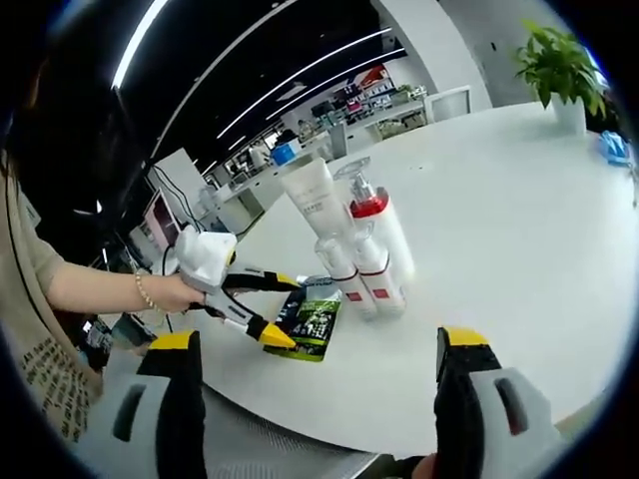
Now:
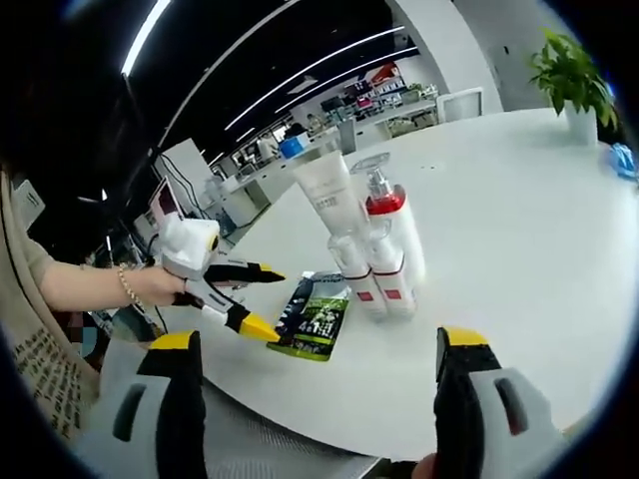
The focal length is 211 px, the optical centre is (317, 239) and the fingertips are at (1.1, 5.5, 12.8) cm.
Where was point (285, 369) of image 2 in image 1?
[281, 371]
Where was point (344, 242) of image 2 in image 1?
[330, 245]
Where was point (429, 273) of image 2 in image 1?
[418, 272]
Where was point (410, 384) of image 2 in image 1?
[403, 381]
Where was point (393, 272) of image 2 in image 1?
[379, 272]
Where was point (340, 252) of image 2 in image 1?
[327, 255]
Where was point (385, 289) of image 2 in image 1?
[373, 289]
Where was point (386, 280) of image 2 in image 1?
[373, 280]
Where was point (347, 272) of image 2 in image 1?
[335, 274]
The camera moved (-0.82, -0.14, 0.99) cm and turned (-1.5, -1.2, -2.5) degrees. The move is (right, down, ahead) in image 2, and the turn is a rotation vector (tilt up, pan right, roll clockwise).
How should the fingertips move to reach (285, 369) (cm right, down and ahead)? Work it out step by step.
Same point in image 1: (281, 371)
Lens distortion: too large to triangulate
Depth ≈ 23.4 cm
Right of the camera ≈ -4.2 cm
Down from the camera ≈ 17.0 cm
From the fingertips = (right, down, depth) - fingertips = (-4.2, 17.0, 23.4) - (1.1, 5.5, 12.8) = (-5.3, 11.5, 10.6) cm
Would the fingertips close on that exact spot? no
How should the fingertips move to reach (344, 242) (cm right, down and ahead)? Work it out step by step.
Same point in image 1: (330, 245)
Lens distortion: small
Corrected for the turn = (330, 245) rotated by (1.5, 1.2, 2.5) degrees = (334, 240)
Shift in x = 334 - 344 = -10 px
Pixels from centre = 334 - 317 = 17 px
Depth = (focal length · move right - pixels from centre · move ahead) / shift = (211 · (-0.82) - 17 · 0.99) / (-10) = (-173.02 - 16.83) / (-10) = -189.85 / (-10) = 19.0 cm
Right of the camera = (x - centre x) · depth / focal length = (344 - 317) · 19.0 / 211 = 2.4 cm
Down from the camera = (y - centre y) · depth / focal length = (242 - 239) · 19.0 / 211 = 0.3 cm
From the fingertips = (right, down, depth) - fingertips = (2.4, 0.3, 19.0) - (1.1, 5.5, 12.8) = (1.3, -5.2, 6.2) cm
Would the fingertips close on that exact spot? no
